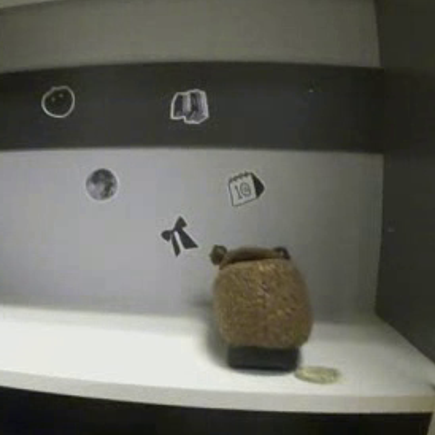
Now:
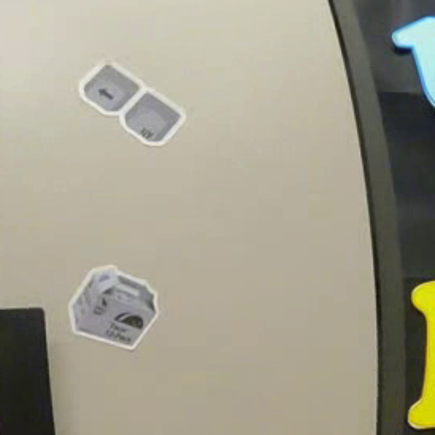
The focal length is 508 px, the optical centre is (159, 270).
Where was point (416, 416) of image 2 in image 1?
hidden
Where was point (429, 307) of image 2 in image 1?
out of view
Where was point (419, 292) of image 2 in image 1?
hidden
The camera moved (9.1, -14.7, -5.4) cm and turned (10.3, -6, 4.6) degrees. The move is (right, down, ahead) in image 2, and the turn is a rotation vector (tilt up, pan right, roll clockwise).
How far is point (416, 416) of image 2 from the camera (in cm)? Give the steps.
Same point in image 1: hidden, so can't triangulate
Depth: about 82.7 cm
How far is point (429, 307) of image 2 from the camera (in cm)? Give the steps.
Same point in image 1: out of view, so can't triangulate
Depth: about 82.1 cm
